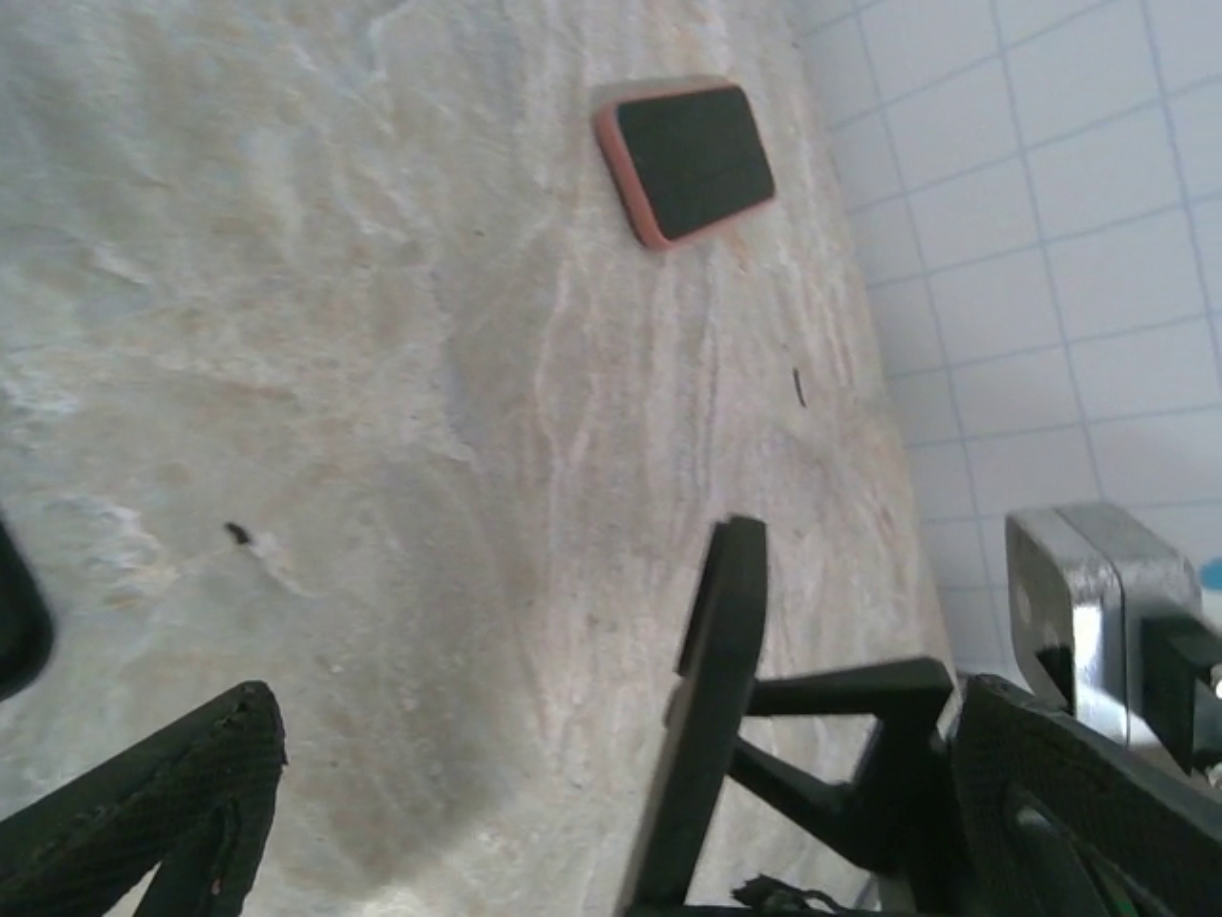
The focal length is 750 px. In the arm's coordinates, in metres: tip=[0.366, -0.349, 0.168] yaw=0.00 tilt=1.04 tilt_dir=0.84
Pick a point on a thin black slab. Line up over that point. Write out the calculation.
Thin black slab: pixel (711, 726)
Where the gripper would land: (172, 672)
Offset right in the picture ≈ 0.044 m
Offset up in the picture ≈ -0.006 m
Picture right, in the arm's axes = (cos(yaw), sin(yaw)) = (cos(0.00), sin(0.00)) = (1.000, 0.000)
Picture up, in the arm's axes = (-sin(yaw), cos(yaw)) = (0.000, 1.000)
Move = offset right * picture right + offset up * picture up = 0.044 * (1.000, 0.000) + (-0.006) * (0.000, 1.000) = (0.044, -0.006) m
Target = tip + move = (0.366, -0.349) + (0.044, -0.006) = (0.410, -0.355) m
Distance to move = sqrt(0.044^2 + (-0.006)^2) = 0.044 m
Lined up before moving (within 0.02 m)? 0.044 >= 0.02, so no
